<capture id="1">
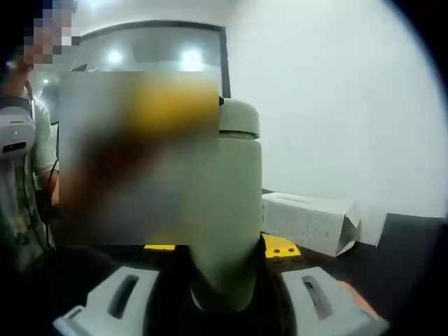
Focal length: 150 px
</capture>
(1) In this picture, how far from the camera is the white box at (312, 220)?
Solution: 17.3 centimeters
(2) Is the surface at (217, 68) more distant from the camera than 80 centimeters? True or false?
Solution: true
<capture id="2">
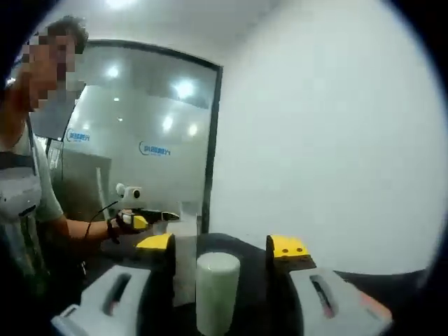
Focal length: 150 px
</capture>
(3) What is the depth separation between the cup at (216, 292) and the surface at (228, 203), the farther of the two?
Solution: 78.5 centimeters
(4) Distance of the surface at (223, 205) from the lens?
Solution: 96.2 centimeters
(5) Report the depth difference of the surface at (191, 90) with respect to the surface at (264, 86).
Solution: 41.9 centimeters
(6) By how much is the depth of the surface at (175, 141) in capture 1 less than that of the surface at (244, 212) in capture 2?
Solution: 71.1 centimeters
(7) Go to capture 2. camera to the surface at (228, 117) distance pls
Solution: 109.5 centimeters
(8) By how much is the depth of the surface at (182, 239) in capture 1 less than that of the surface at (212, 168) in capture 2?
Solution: 109.8 centimeters
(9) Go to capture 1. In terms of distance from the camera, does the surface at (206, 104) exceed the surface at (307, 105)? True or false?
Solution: false
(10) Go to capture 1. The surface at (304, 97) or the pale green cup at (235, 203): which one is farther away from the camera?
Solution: the surface at (304, 97)
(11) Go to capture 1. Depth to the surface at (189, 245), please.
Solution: 7.8 centimeters
